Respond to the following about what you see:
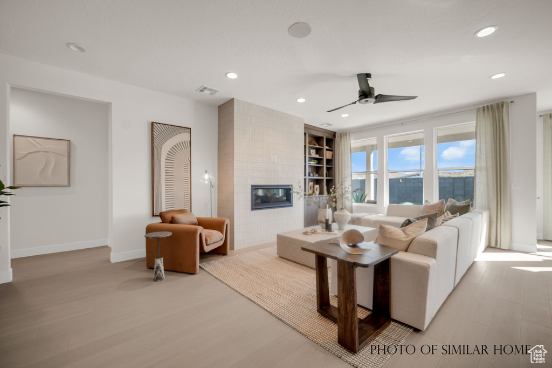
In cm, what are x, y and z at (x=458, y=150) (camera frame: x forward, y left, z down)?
(495, -384, -71)

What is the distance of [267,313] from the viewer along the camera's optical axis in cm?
218

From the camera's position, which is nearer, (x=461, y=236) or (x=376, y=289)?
(x=376, y=289)

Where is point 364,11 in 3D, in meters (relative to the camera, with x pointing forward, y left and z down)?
(2.07, -0.78, -1.52)

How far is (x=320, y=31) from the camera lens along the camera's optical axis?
2.35 meters

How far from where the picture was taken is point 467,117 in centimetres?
471

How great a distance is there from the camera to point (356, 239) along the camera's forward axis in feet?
6.24

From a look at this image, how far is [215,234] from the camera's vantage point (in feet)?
11.7

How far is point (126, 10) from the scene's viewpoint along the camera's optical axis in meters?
2.08

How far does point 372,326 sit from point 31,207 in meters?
5.30

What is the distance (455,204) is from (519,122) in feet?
5.85

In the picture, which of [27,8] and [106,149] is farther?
[106,149]

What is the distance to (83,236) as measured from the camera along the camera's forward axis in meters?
4.39

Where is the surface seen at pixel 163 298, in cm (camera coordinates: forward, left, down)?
(245, 118, 120)

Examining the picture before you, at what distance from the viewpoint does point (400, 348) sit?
1.69 metres

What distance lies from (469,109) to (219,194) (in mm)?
5183

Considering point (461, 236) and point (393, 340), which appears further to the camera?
point (461, 236)

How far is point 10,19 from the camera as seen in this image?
2191 millimetres

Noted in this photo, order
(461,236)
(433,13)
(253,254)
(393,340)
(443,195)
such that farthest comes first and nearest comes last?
(443,195) > (253,254) > (461,236) > (433,13) > (393,340)

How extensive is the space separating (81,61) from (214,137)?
2.20m

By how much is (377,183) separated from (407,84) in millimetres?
3027

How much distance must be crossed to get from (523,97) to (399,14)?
370cm

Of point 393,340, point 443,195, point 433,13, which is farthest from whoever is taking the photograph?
point 443,195
